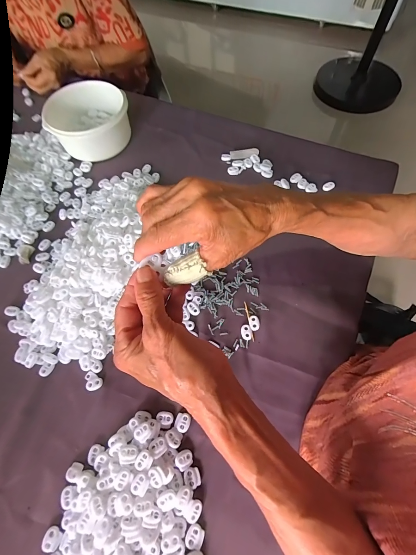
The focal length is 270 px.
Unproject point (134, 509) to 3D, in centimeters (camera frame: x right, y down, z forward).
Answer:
(-8.2, 26.0, 30.1)

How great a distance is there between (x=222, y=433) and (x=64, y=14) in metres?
0.875

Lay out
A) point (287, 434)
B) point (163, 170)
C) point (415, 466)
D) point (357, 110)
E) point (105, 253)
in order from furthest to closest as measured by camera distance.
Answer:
1. point (357, 110)
2. point (163, 170)
3. point (105, 253)
4. point (287, 434)
5. point (415, 466)

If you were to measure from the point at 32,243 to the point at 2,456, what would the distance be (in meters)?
0.319

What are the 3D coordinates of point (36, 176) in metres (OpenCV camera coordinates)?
(-0.328, -0.192, 0.513)

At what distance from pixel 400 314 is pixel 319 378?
0.638m

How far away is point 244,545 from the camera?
302 millimetres

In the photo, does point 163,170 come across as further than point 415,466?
Yes

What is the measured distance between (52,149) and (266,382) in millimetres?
605

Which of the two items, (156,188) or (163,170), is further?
(163,170)

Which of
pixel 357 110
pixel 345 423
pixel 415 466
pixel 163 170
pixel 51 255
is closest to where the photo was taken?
pixel 415 466

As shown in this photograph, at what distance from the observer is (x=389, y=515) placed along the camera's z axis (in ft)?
0.684

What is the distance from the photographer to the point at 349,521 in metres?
0.216

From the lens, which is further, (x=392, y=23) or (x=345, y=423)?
(x=392, y=23)

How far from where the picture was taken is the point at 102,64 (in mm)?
669

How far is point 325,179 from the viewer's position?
51.3 cm

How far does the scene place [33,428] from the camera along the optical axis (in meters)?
0.354

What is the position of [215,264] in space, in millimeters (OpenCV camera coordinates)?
(6, -10, 211)

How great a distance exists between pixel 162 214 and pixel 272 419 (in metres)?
0.303

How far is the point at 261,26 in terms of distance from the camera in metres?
1.601

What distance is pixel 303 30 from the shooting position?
1.620 m

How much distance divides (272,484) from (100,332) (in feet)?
0.946

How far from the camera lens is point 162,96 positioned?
3.111 feet
